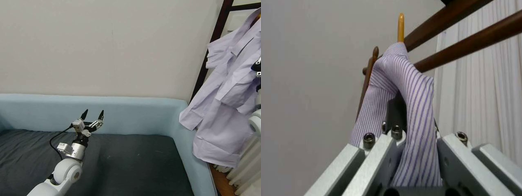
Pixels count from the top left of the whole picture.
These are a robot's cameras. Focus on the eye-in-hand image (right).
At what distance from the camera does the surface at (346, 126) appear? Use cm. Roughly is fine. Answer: 59 cm
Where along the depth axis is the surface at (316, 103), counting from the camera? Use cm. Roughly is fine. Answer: 54 cm
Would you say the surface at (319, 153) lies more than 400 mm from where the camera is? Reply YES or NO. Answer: YES
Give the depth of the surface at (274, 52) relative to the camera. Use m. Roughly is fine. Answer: 0.50 m
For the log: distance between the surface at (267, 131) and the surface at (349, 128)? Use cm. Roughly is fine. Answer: 27 cm
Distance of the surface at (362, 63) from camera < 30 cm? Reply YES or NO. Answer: NO
